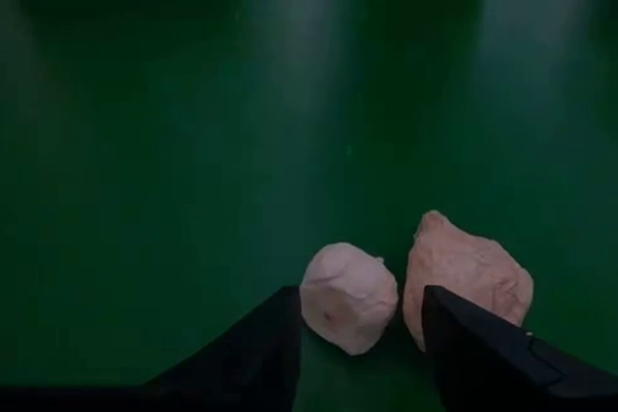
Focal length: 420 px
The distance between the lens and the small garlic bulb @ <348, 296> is 5.2 inches.
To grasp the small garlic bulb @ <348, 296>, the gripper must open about 1.3 inches.
